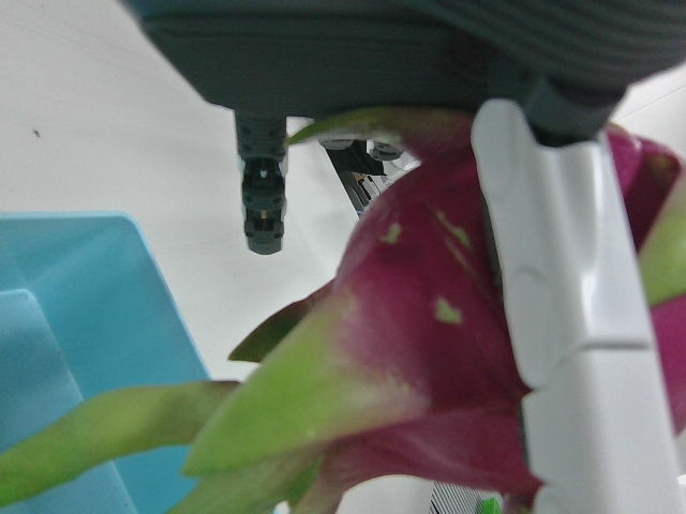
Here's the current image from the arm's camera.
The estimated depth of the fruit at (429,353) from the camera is 0.092 metres.
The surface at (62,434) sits 0.138 metres from the camera.
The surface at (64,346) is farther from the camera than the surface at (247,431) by 0.257 metres.
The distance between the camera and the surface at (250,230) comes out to 0.177 metres.
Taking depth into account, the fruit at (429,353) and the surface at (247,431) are 0.037 metres apart.
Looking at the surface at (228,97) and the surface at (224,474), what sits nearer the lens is the surface at (228,97).
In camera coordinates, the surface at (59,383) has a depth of 0.339 metres.
